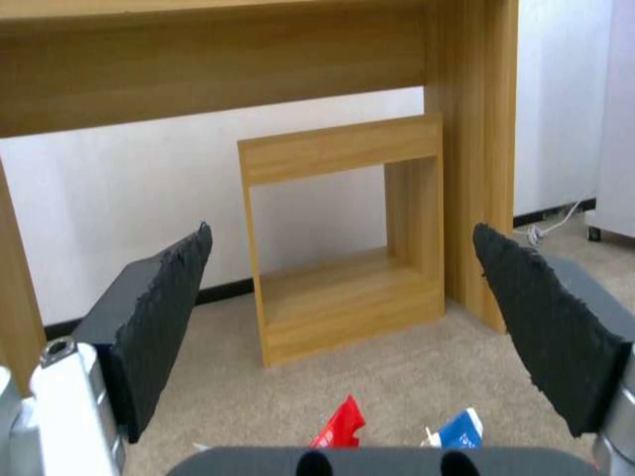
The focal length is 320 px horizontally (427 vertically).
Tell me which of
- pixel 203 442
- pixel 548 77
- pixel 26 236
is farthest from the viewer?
pixel 548 77

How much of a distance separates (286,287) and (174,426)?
0.482 meters

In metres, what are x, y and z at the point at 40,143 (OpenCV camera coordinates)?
(-0.996, -0.254, 1.127)

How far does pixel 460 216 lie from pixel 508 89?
0.314 metres

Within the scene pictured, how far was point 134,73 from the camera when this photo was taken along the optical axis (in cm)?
91.4

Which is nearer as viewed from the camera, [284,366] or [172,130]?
[284,366]

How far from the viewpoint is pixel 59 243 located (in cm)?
118.4

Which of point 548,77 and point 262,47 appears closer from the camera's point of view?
point 262,47

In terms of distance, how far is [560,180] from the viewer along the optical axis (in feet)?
5.541

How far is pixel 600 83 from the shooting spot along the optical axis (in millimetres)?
1651

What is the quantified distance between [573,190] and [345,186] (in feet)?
4.290

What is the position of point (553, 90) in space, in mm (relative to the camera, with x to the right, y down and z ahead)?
(1173, -552, 1585)

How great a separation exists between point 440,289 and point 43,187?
142.2cm

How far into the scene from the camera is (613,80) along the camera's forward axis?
1.244 metres

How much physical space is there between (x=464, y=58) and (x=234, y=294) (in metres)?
1.056

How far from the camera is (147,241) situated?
1256 millimetres

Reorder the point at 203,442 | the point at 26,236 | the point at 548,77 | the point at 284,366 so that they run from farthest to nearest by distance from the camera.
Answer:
the point at 548,77, the point at 26,236, the point at 284,366, the point at 203,442

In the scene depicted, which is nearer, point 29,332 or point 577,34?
point 29,332

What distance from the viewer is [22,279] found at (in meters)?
0.911

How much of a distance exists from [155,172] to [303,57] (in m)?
0.666

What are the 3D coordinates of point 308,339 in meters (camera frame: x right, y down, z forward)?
(-0.032, 0.224, 0.939)

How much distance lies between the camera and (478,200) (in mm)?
923

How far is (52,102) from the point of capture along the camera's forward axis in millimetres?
881
